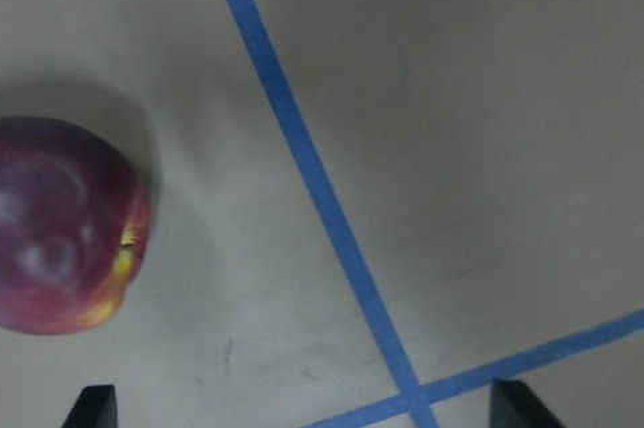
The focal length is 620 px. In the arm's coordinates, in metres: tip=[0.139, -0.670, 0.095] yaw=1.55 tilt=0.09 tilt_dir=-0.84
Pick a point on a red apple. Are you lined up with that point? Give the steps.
Red apple: pixel (23, 213)
Spot straight below the gripper: (299, 270)
Error right in the picture ≈ -0.097 m
Error up in the picture ≈ 0.035 m
Picture right, in the arm's axes = (cos(yaw), sin(yaw)) = (cos(1.55), sin(1.55)) = (0.021, 1.000)
Picture up, in the arm's axes = (-sin(yaw), cos(yaw)) = (-1.000, 0.021)
Move = error right × picture right + error up × picture up = -0.097 × (0.021, 1.000) + 0.035 × (-1.000, 0.021) = (-0.037, -0.096) m
New position = tip + move = (0.139, -0.670) + (-0.037, -0.096) = (0.102, -0.766) m
Length of the move = √((-0.037)² + (-0.096)²) = 0.103 m
Lined up (within 0.02 m)? 0.103 ≥ 0.02, so no
